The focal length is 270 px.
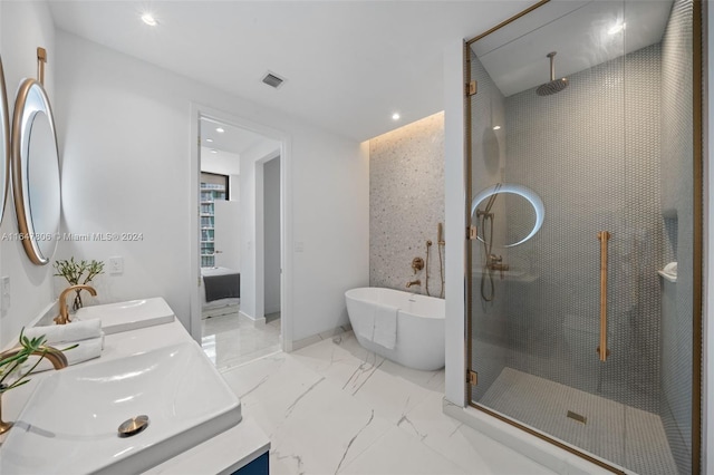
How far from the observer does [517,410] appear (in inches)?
66.7

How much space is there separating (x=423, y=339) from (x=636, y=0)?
2.45 meters

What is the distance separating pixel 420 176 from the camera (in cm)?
318

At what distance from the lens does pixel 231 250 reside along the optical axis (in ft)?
18.2

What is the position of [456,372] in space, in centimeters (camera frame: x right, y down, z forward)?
(69, 93, 184)

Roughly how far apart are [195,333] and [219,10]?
224 cm

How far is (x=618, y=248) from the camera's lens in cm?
147

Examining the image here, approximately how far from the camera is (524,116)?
5.76ft

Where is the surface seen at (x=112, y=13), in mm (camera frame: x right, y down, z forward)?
(-1422, -1299, 1557)

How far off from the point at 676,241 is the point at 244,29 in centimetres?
260

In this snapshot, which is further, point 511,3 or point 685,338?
point 511,3

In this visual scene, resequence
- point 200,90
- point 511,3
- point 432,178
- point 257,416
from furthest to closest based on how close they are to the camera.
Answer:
point 432,178 > point 200,90 > point 257,416 > point 511,3

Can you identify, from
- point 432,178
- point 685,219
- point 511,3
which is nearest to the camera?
point 685,219

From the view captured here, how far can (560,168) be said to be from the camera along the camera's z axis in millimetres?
1627

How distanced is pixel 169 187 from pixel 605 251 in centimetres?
291

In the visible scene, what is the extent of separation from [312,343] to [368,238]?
60.2 inches

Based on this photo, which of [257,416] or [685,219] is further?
[257,416]

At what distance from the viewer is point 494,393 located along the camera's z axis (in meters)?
1.81

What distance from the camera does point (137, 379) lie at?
3.20ft

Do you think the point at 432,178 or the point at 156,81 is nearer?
the point at 156,81

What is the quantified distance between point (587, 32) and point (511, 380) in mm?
2162

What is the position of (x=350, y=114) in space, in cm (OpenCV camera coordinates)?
(-6, -129, 280)

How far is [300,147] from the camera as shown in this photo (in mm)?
2928
